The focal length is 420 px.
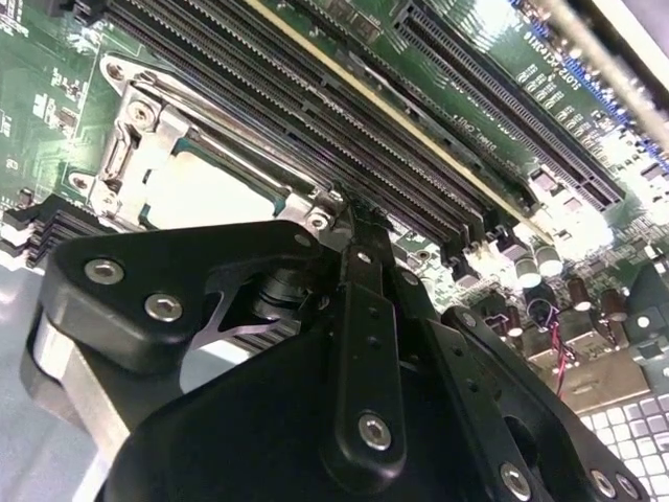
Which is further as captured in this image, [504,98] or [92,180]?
[92,180]

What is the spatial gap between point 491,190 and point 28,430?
198 mm

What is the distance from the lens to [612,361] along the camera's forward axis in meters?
0.166

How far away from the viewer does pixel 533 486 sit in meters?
0.064

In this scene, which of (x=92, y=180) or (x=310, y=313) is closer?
(x=310, y=313)

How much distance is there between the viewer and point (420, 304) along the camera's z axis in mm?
112

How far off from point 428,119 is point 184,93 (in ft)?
0.251

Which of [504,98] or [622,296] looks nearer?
[504,98]

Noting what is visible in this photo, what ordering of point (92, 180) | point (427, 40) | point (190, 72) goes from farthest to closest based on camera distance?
point (92, 180) > point (190, 72) > point (427, 40)

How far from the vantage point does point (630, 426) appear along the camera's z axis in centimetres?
15.1

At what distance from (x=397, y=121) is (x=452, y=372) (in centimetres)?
7.7

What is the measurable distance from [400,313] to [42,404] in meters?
0.079

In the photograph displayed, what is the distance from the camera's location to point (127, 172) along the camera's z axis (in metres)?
0.149

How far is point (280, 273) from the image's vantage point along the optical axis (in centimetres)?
10.8

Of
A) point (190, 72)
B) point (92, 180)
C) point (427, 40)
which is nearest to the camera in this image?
point (427, 40)

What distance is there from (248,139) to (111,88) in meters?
0.047

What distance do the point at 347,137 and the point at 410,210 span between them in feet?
0.117

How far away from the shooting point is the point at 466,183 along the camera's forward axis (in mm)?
136

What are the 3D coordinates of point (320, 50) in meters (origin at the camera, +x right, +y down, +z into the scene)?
(-0.003, -0.055, 0.114)

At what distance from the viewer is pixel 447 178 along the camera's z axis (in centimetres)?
13.8

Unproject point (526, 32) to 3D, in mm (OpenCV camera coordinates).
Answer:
(51, -57, 107)

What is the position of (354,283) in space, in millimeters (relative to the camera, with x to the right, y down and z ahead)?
(5, 8, 99)

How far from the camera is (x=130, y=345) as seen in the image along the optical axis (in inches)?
2.60
